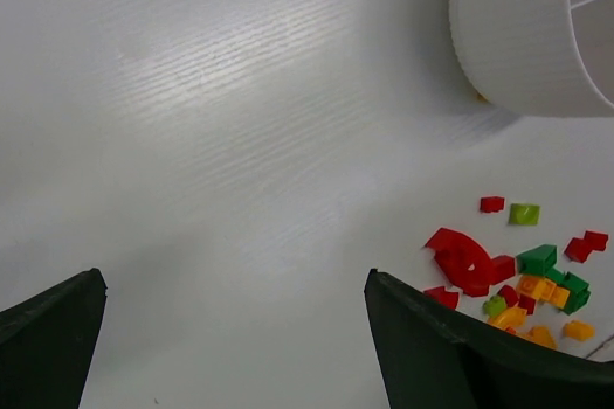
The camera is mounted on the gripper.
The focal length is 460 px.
To centre the legos at (x=525, y=286) in the next shot, should the wrist yaw left or right? Answer in JSON.
Answer:
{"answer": "right"}
To centre the dish at (x=518, y=39) by trimming the frame, which side should I trim, right or left? Answer in JSON.
Answer:
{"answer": "left"}
The dish at (x=518, y=39) would fall on which page of a book spread, right or left, if the image is printed mirrored? Answer in JSON.
Answer:
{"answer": "left"}
